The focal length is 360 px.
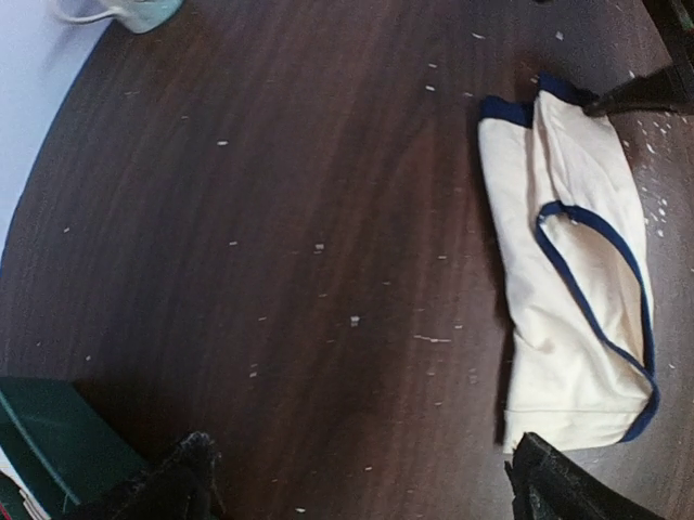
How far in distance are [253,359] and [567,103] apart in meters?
0.25

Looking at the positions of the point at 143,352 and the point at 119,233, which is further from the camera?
the point at 119,233

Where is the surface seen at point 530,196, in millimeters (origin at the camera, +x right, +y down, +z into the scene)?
(98, -42, 188)

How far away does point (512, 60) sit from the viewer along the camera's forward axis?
0.22 m

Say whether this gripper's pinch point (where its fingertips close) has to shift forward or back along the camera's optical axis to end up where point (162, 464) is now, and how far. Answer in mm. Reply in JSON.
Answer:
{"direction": "back", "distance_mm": 22}

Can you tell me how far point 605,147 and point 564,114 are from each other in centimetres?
3.3

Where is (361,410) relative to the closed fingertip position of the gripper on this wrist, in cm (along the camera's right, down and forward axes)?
(0.2, 2.4, 9.9)

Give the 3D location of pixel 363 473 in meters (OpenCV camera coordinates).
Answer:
(0.004, 0.115, 0.185)

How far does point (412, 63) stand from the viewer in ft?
0.75

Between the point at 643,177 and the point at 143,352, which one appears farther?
the point at 143,352

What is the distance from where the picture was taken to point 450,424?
182mm

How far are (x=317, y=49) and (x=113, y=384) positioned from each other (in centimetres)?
29.9

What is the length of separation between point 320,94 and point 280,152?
5.1 centimetres

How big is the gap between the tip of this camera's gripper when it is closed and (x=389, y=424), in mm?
101

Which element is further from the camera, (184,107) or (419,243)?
(184,107)

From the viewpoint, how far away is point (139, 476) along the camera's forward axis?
0.07 m

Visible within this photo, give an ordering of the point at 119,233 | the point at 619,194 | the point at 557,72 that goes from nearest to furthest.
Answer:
the point at 619,194, the point at 557,72, the point at 119,233

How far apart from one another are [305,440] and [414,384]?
0.07 metres

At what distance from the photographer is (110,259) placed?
9.60 inches

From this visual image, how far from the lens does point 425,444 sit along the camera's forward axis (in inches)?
7.18

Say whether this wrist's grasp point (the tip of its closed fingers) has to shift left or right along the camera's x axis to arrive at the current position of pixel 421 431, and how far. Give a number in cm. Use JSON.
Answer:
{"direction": "right", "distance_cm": 3.4}

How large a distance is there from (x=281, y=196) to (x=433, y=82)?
0.422 feet

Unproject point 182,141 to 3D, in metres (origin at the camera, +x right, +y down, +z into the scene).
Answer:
(-0.136, -0.101, 0.251)

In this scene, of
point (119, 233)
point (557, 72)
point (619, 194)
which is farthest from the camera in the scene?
point (119, 233)

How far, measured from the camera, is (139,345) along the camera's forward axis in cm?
22.5

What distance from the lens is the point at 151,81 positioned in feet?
0.91

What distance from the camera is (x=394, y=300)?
20.0cm
